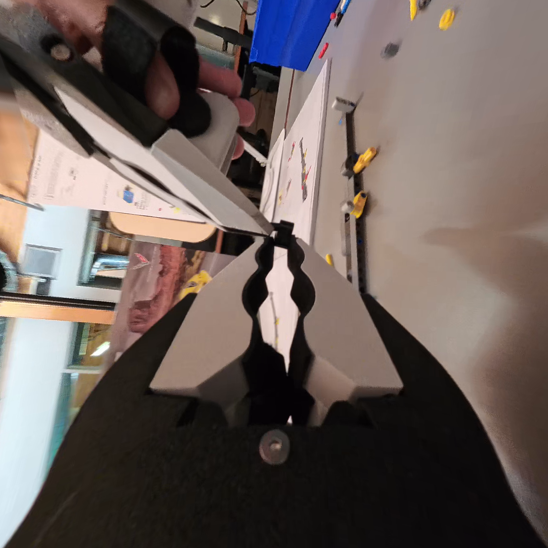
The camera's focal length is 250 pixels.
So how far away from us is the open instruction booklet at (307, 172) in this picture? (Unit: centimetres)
35.0cm
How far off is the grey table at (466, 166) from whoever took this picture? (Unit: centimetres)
12.6cm
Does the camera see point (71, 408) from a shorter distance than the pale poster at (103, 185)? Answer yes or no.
no
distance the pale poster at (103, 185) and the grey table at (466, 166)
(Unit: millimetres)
638mm
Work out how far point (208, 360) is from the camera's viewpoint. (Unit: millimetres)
71mm
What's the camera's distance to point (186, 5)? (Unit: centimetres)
14.2cm
